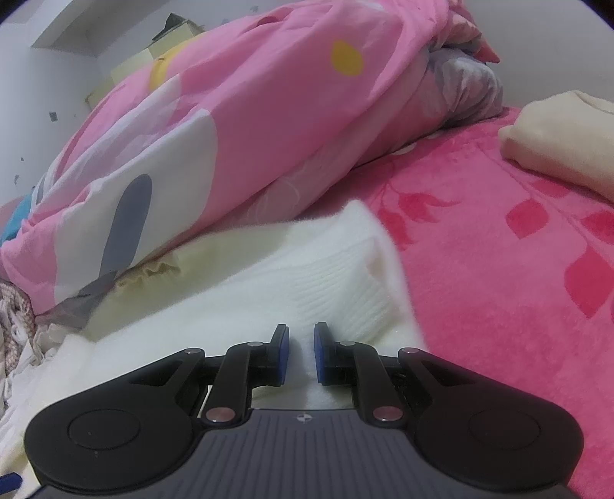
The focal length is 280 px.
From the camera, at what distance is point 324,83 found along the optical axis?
0.853ft

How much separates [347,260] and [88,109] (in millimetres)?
2525

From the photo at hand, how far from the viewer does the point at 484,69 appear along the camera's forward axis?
0.36m

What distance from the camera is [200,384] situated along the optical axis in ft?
0.26

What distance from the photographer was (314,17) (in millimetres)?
277

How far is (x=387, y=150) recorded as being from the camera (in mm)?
387

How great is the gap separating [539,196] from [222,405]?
0.889 ft

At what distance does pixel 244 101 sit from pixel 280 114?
1.53 inches

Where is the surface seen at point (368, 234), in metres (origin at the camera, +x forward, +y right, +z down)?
(0.199, 0.045, -0.021)

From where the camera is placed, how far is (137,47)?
1591 millimetres

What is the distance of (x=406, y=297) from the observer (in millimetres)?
146

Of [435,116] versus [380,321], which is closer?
[380,321]

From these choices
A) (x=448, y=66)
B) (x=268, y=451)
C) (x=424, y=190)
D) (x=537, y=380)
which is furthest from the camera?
(x=448, y=66)

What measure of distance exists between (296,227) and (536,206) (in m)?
0.22

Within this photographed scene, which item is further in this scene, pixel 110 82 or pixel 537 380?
pixel 110 82

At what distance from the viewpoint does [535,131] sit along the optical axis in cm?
19.3

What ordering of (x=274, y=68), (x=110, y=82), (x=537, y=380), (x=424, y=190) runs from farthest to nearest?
(x=110, y=82) > (x=424, y=190) > (x=274, y=68) > (x=537, y=380)

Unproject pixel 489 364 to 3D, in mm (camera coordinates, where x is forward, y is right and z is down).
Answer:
(105, 83, 45)

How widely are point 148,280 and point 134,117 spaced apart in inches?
7.77

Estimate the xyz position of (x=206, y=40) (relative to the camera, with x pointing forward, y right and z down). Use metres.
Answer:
(0.312, -0.148, -0.333)

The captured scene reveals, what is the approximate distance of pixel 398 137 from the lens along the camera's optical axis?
382 millimetres

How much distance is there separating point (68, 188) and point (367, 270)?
36.7 cm

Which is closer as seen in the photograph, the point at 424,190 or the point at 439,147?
the point at 424,190
